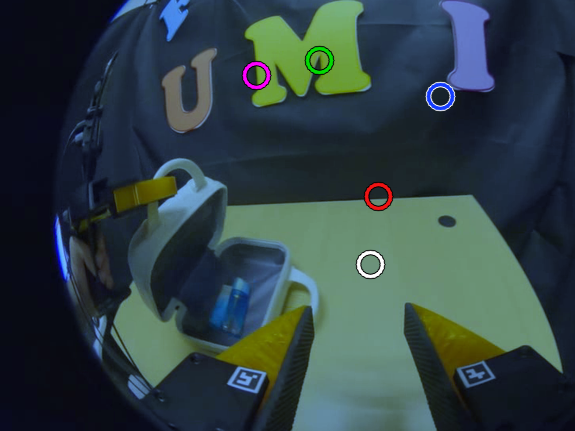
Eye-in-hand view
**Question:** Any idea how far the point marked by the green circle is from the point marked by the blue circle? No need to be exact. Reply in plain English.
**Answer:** About 0.36 meters.

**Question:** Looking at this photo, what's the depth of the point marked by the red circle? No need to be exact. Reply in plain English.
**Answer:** 0.82 meters, roughly.

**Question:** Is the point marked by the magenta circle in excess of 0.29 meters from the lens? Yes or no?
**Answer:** Yes.

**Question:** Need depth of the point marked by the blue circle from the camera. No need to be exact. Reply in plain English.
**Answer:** Estimated at 0.57 meters.

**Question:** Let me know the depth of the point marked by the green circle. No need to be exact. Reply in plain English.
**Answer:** It's roughly 0.61 meters from the lens.

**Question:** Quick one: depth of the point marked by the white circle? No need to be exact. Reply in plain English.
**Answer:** The point marked by the white circle sits about 0.55 meters away.

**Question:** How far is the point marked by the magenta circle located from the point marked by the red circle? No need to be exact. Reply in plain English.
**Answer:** Straight line: 0.60 meters.

